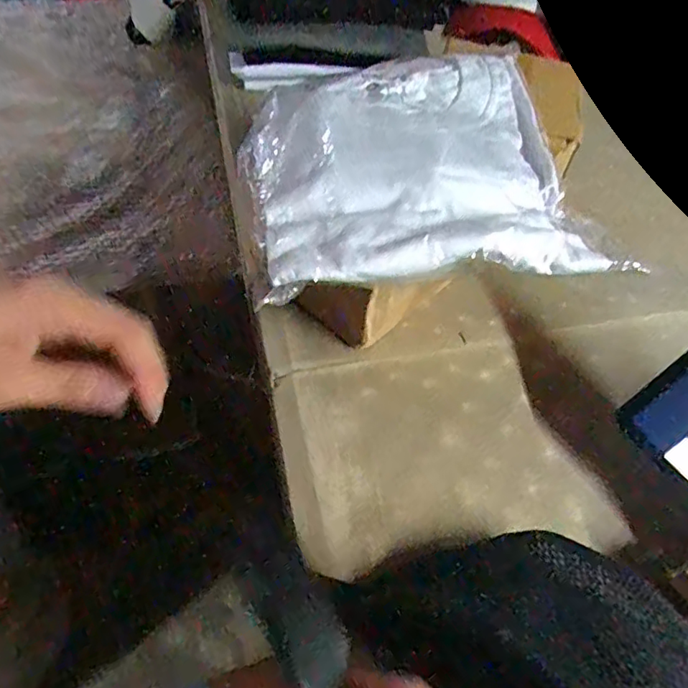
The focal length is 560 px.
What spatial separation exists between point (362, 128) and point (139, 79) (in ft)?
1.595

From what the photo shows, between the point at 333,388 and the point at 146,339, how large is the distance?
0.539 ft

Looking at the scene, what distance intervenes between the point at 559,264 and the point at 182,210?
47.9cm

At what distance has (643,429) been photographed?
0.363m

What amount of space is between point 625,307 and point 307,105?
0.314 meters

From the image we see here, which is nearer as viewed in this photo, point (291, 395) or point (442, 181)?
point (442, 181)

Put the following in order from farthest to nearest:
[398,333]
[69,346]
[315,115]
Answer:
1. [398,333]
2. [315,115]
3. [69,346]

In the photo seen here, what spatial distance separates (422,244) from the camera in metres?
0.301

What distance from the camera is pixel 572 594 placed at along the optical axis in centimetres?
32.3

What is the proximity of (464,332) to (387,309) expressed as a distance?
8.6 centimetres

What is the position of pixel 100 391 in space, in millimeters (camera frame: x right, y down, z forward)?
(-115, 23, 264)

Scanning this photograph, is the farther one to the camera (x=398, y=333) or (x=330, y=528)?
(x=398, y=333)

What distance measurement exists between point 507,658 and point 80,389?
0.899 feet

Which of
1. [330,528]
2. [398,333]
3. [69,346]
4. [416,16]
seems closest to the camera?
[69,346]

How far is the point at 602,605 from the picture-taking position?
31.7cm

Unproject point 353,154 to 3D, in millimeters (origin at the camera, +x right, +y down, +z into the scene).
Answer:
(6, -123, 363)

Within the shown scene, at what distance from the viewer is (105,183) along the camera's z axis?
0.665 meters

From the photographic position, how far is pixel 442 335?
0.439m

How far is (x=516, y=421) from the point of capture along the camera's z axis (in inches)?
15.73

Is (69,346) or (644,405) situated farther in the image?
(644,405)

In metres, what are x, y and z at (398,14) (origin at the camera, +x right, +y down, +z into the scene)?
(0.098, -0.594, 1.008)

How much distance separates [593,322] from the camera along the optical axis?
463 millimetres

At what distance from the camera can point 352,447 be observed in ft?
1.247
